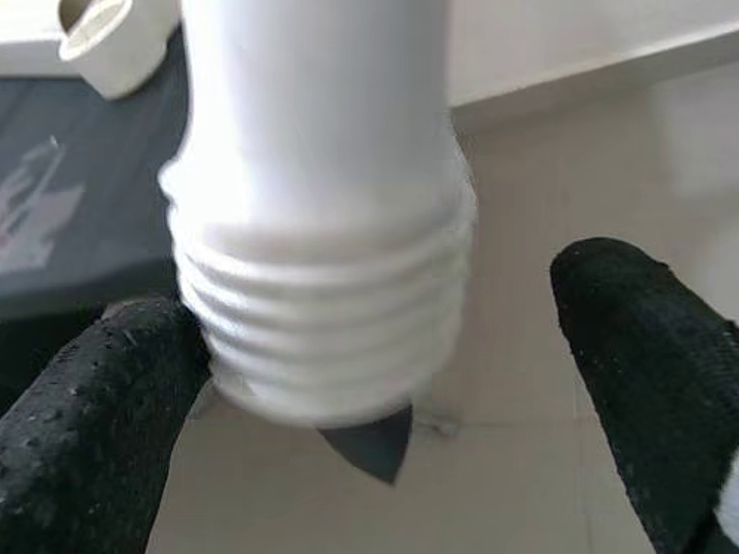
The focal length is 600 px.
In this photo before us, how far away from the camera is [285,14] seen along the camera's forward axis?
7.1 centimetres

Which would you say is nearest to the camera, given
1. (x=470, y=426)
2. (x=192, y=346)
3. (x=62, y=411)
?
(x=62, y=411)

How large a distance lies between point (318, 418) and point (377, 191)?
0.040m

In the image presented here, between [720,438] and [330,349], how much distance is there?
0.046 metres

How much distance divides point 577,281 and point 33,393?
0.244 feet

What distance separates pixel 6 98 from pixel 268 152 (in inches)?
25.20

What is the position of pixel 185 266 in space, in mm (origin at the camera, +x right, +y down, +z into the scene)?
(-26, -1, 86)

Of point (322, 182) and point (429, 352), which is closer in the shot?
point (322, 182)

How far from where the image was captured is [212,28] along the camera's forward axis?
0.073 meters

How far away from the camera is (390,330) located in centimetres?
8.6

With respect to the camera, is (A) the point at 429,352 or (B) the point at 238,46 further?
(A) the point at 429,352

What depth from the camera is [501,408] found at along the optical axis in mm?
850

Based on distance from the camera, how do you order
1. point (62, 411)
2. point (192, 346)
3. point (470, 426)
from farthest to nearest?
point (470, 426) → point (192, 346) → point (62, 411)

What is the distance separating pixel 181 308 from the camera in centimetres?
8.4

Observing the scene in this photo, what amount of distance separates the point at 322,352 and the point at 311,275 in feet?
0.041

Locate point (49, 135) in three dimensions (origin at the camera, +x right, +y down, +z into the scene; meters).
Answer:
(-0.252, -0.111, 0.460)

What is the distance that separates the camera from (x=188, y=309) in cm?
8.6

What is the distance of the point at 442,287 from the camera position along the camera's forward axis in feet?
0.300

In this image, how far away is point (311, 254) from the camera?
0.076 metres

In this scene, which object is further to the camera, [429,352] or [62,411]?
[429,352]

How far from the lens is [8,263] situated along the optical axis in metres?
0.370

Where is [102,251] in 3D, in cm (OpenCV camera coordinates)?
(-14.5, -1.3, 32.2)

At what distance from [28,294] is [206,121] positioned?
32.5 centimetres
